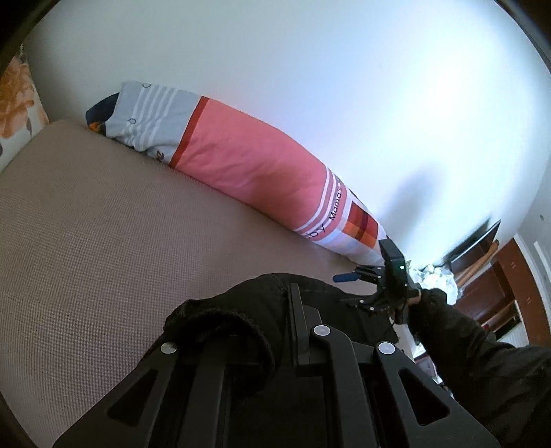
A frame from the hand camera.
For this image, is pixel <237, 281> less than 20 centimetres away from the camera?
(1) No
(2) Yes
1
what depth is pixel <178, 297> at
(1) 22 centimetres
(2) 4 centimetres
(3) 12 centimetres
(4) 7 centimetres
1
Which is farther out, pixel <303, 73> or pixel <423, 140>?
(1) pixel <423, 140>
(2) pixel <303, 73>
1
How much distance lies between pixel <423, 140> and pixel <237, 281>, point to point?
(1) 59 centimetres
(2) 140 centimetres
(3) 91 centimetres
1
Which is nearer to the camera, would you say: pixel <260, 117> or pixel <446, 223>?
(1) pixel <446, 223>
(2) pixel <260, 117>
2
